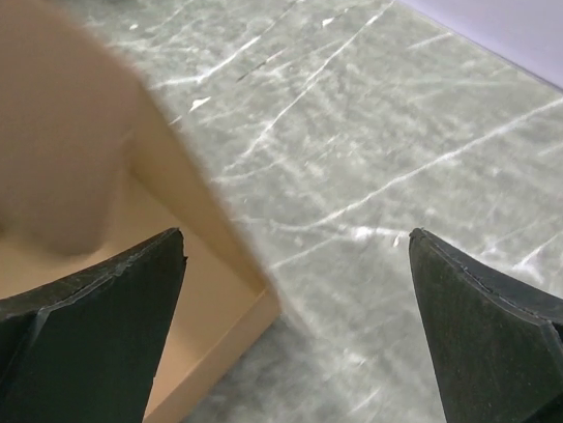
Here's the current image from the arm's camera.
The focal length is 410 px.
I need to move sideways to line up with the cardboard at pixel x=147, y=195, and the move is 14.8 centimeters left.
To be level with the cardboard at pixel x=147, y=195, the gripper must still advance 15.4 centimeters.
